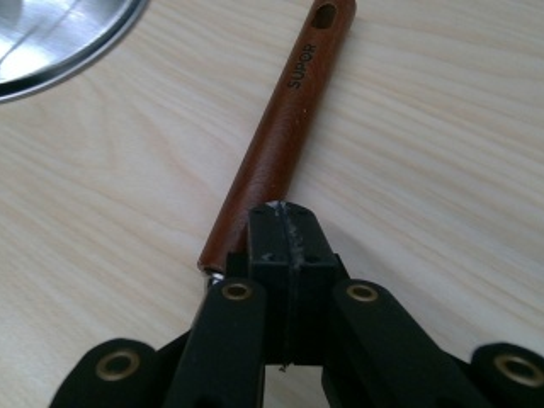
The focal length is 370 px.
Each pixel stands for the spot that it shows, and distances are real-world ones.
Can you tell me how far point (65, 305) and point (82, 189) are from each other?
0.042m

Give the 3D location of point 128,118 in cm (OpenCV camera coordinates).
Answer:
(-5.8, -3.5, 14.5)

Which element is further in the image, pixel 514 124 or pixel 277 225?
pixel 514 124

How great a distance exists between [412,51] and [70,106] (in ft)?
0.471

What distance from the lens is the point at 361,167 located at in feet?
0.445

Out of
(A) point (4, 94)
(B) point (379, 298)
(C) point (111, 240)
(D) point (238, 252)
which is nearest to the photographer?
(B) point (379, 298)

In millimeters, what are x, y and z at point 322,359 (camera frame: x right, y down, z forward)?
(10, 32, 77)

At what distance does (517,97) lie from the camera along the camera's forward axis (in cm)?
14.7

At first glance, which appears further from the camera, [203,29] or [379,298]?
[203,29]

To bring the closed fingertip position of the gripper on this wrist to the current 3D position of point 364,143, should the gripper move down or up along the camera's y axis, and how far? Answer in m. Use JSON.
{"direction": "up", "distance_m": 0.029}

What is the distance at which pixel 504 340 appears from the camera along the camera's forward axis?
115mm

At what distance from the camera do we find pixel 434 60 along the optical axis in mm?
155

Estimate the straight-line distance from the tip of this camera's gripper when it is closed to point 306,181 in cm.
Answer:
2.9

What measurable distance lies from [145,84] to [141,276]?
3.21 inches

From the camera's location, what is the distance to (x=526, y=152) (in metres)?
0.138

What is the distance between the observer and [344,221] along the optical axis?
127 mm

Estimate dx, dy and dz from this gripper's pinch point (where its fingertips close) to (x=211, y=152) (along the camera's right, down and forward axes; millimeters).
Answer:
(-22, -26, 26)

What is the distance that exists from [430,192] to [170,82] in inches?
4.31

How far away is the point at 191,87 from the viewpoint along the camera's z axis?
15.0cm

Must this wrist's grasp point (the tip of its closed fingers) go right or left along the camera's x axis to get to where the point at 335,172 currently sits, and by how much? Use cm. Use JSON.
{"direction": "right", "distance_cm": 2.3}

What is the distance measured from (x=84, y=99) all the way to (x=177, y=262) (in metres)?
0.084

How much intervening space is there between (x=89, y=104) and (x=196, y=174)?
2.30 inches

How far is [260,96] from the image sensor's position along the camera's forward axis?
5.84 inches

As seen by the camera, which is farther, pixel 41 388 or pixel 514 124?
pixel 514 124

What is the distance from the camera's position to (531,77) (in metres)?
0.151

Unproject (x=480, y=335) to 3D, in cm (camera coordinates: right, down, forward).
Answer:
(6.1, 3.9, 11.4)

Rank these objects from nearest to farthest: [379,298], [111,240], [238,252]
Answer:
[379,298] → [238,252] → [111,240]
